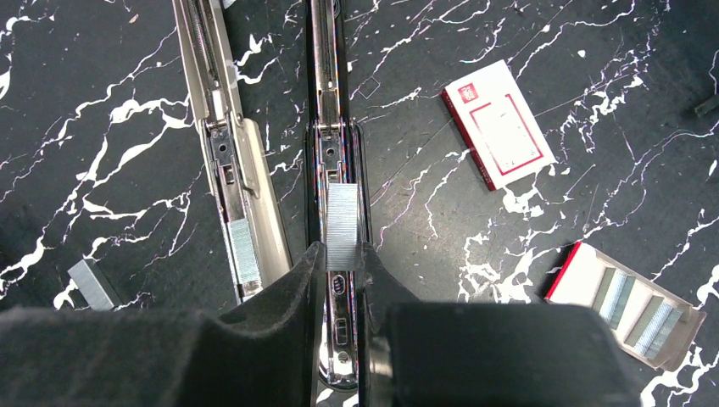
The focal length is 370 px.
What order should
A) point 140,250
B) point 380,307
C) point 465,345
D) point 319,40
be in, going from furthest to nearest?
point 140,250, point 319,40, point 380,307, point 465,345

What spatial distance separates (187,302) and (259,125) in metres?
0.118

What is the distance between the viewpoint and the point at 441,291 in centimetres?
21.8

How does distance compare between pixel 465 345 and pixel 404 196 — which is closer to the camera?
pixel 465 345

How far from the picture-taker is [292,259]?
224 mm

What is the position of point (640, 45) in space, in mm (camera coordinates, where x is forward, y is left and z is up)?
(225, -174, 100)

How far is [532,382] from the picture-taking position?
3.0cm

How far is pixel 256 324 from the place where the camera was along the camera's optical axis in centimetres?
6.9

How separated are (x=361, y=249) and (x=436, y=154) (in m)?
0.113

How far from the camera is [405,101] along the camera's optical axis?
229 mm

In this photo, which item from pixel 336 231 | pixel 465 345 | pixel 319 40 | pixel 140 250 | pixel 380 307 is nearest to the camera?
pixel 465 345

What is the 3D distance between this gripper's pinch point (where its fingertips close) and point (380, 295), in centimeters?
6.2

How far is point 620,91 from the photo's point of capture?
0.733ft

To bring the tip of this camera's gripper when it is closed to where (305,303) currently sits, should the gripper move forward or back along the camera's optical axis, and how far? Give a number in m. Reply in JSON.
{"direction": "back", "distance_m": 0.064}

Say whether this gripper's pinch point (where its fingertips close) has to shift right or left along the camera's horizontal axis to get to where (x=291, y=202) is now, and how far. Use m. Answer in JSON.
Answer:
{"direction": "left", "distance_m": 0.035}

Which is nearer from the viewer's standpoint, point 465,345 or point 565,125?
point 465,345

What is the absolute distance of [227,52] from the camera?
0.710 ft

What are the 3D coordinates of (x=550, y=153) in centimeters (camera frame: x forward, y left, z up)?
(21.0, -11.0, 3.1)

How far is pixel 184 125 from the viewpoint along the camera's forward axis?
234 millimetres

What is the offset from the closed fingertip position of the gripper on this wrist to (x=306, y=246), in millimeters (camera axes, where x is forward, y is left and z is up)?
(71, 24, -6)

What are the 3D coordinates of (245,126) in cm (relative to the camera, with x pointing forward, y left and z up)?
(22.1, 6.9, 4.9)

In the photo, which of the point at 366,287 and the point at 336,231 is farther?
the point at 336,231

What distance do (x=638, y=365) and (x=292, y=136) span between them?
0.799 feet

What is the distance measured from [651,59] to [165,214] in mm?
317

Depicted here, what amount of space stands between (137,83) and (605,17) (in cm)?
30.2

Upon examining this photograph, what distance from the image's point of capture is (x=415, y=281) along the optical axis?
0.718 feet

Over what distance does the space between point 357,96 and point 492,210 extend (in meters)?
0.109
